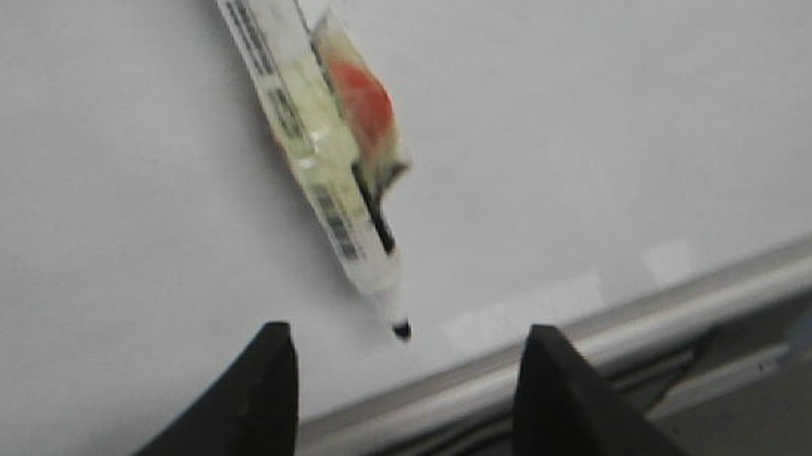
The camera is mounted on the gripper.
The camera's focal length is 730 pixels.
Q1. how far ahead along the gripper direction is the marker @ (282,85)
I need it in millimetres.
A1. approx. 53 mm

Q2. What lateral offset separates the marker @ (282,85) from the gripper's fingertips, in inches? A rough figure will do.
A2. left 1 in

